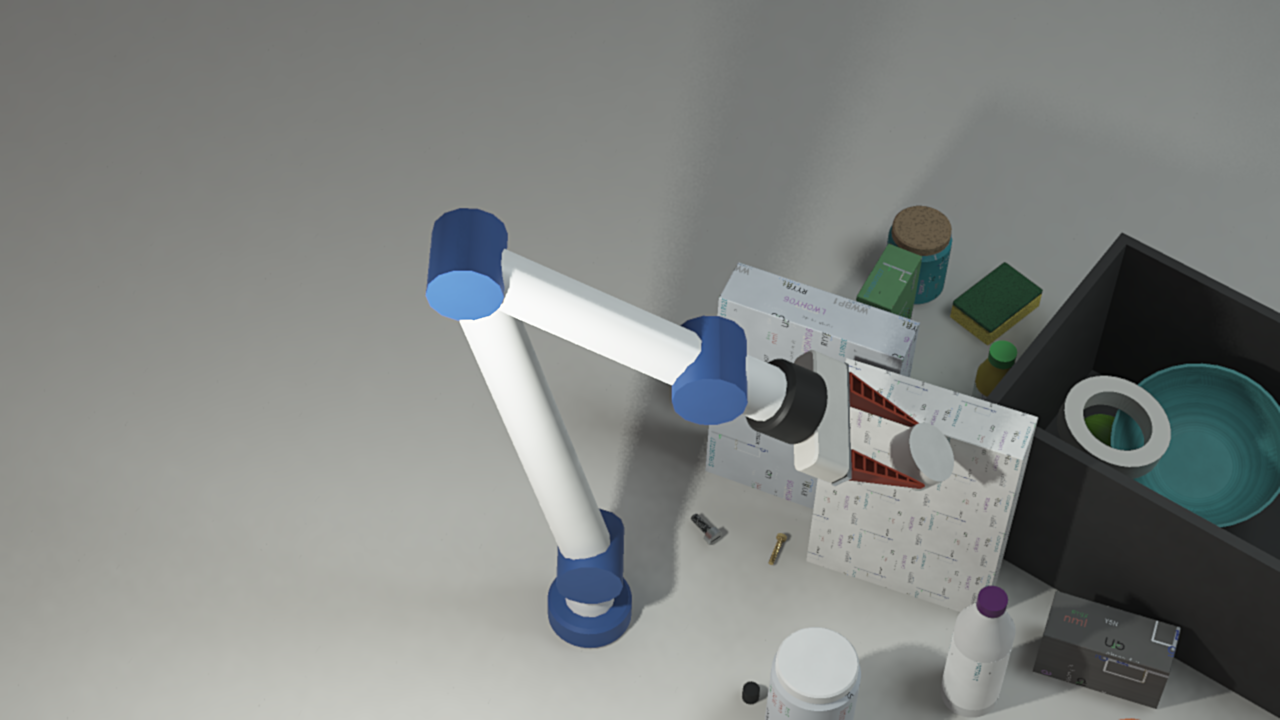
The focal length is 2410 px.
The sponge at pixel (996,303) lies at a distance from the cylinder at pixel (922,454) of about 1.8 feet.
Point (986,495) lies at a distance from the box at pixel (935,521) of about 0.3 feet.
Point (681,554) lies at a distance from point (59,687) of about 2.2 feet.
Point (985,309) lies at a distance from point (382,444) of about 2.3 feet.
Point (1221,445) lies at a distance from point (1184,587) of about 0.7 feet.
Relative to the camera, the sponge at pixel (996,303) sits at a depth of 9.2 feet.
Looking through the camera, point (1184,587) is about 8.0 feet away.
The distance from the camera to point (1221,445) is 8.5 feet.
